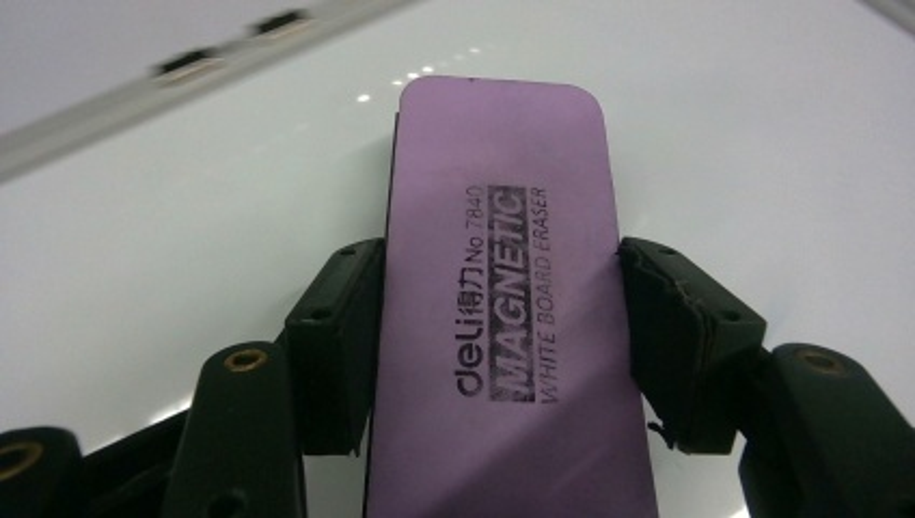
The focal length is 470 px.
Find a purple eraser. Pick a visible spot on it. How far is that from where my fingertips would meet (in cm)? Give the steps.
Where the fingertips would meet: pixel (500, 286), depth ≈ 11.2 cm
Purple eraser: pixel (510, 424), depth ≈ 7.8 cm
Ahead = object depth − fingertip depth = 7.8 − 11.2 = -3.4 cm
Right of the fingertips ≈ -0.1 cm
Down from the fingertips ≈ 2.1 cm
Distance = √(ahead² + right² + down²) = √((-3.4)² + (-0.1)² + 2.1²) = 4.0 cm
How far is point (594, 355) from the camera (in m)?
0.084
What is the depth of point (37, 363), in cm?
11.9
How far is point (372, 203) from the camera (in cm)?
13.8
